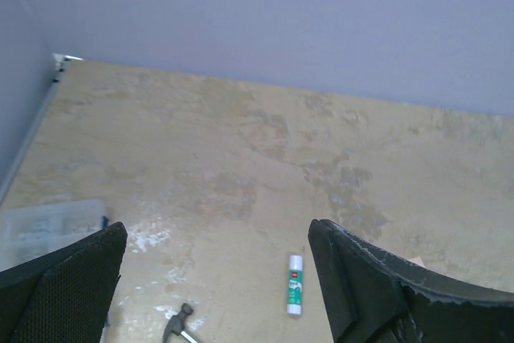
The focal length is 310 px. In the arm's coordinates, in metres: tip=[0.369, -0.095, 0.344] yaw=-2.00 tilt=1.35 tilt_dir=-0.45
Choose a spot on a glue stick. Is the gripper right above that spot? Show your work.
Glue stick: at (295, 274)
Going straight down, the gripper lands at: (215, 303)
Offset right in the picture ~ 0.115 m
Offset up in the picture ~ 0.037 m
Picture right, in the arm's axes = (cos(yaw), sin(yaw)) = (cos(-2.00), sin(-2.00)) = (-0.416, -0.909)
Picture up, in the arm's axes = (-sin(yaw), cos(yaw)) = (0.909, -0.416)
Move = offset right * picture right + offset up * picture up = 0.115 * (-0.416, -0.909) + 0.037 * (0.909, -0.416) = (-0.014, -0.120) m
New position = tip + move = (0.369, -0.095) + (-0.014, -0.120) = (0.355, -0.215) m
Length of the move = sqrt((-0.014)**2 + (-0.120)**2) = 0.121 m
Lined up (within 0.02 m)? 0.121 >= 0.02, so no
